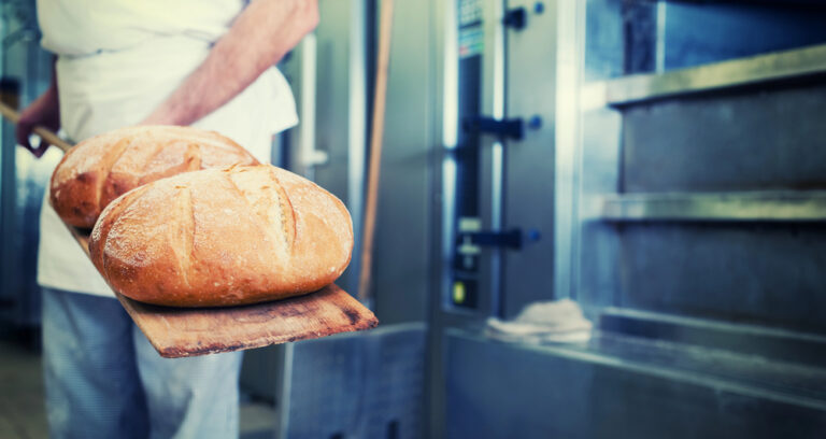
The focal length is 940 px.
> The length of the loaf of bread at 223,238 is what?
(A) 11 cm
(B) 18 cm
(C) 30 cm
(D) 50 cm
(C)
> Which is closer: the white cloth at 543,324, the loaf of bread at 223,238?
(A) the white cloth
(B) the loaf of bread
(B)
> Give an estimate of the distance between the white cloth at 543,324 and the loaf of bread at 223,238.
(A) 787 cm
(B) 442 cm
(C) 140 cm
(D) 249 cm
(C)
